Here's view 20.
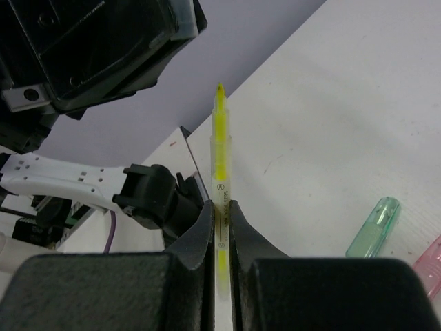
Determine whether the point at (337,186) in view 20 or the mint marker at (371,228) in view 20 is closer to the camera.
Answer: the mint marker at (371,228) in view 20
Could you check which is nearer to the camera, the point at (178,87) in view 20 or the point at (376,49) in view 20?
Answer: the point at (376,49) in view 20
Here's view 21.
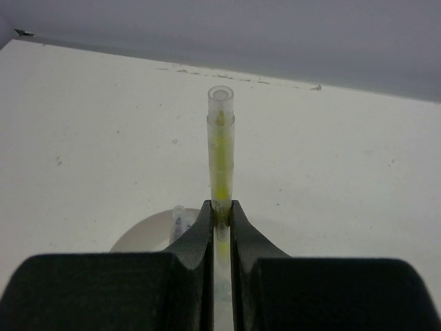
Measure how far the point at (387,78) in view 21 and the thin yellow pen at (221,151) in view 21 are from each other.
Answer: around 17.1 in
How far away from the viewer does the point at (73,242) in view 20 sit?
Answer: around 30.8 in
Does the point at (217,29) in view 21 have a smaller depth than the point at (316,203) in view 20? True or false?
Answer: false
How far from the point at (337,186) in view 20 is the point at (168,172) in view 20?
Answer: around 9.8 in
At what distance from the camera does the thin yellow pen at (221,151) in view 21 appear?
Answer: around 4.1 in
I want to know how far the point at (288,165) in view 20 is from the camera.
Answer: around 16.8 in
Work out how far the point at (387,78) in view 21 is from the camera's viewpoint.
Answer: around 16.8 in
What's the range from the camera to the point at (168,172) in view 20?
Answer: around 16.7 in
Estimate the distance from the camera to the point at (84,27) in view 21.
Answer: around 21.6 in
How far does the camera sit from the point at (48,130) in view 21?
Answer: around 17.6 in
